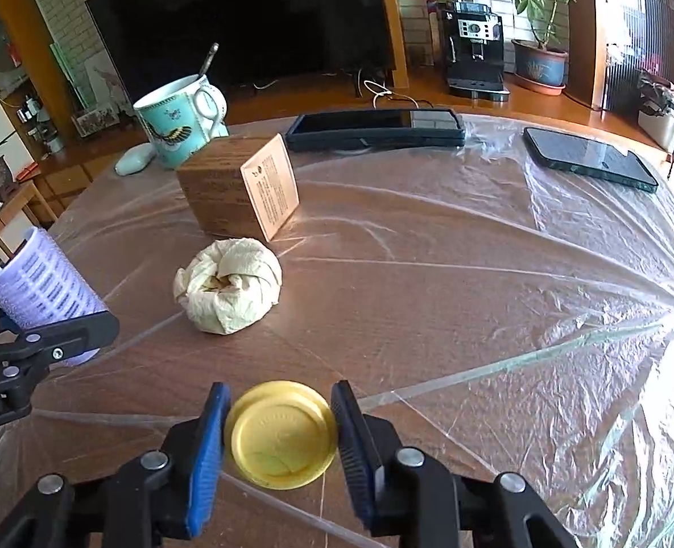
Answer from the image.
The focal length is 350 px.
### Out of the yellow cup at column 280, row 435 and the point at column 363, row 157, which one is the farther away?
point at column 363, row 157

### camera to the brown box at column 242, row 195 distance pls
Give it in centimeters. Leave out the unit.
19.5

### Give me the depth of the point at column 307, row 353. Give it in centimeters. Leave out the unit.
16.2

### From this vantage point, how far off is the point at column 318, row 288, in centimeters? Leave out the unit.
18.9

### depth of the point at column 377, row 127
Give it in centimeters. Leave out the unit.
27.8

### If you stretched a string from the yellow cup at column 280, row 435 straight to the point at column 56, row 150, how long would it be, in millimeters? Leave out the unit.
2699

